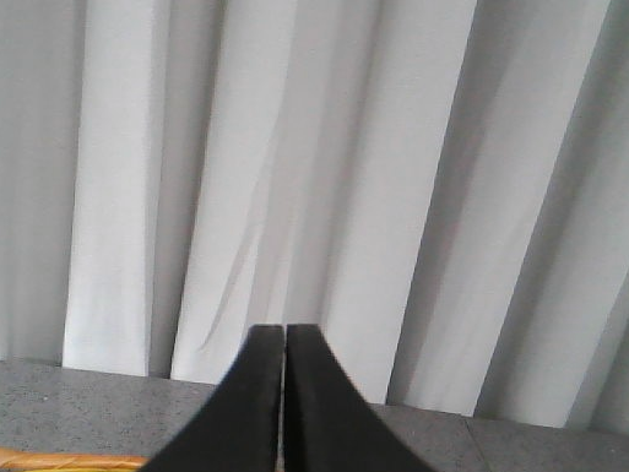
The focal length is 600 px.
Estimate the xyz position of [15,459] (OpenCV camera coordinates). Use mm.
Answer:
(-252, 188, 506)

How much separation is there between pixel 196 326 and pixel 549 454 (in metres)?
0.476

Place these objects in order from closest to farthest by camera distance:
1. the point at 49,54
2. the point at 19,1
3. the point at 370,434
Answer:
the point at 370,434 → the point at 19,1 → the point at 49,54

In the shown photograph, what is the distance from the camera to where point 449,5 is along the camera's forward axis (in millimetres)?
612

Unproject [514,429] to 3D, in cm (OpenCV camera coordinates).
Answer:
(26.4, 25.6, 82.7)

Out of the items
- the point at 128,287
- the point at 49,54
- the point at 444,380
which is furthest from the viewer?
the point at 444,380

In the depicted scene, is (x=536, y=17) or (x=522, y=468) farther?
(x=522, y=468)

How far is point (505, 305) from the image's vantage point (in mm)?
757

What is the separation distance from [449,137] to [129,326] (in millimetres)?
435

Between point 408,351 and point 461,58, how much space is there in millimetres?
374

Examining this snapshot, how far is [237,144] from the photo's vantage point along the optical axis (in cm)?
64.2

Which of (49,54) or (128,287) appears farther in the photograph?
(128,287)

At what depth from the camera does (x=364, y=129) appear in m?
0.676

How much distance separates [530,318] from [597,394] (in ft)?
0.563

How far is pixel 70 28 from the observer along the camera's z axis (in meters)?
0.626

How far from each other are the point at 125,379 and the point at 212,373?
4.15 inches

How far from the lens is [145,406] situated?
0.698m

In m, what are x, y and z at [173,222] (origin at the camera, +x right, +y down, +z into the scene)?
(-0.165, -0.016, 0.699)

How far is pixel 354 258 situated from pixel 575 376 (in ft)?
1.161

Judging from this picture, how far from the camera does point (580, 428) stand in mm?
882

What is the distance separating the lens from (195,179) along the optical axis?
0.698 meters

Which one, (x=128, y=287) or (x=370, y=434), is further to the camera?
(x=128, y=287)

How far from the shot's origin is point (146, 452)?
635mm
